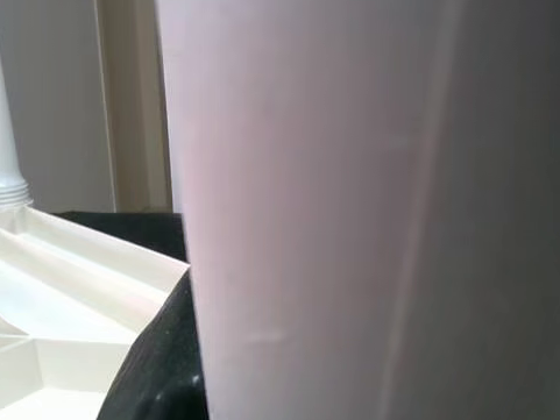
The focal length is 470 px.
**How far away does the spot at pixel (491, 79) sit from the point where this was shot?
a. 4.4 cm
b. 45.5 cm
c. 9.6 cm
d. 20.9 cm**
a

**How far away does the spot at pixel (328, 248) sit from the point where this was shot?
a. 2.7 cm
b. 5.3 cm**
b

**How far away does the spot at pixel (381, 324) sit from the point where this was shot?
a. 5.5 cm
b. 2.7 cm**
a

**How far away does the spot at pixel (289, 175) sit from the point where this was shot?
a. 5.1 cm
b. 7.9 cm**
a

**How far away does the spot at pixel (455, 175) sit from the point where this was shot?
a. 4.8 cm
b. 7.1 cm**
a

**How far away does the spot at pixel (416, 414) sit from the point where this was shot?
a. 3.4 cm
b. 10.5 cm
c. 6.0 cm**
c

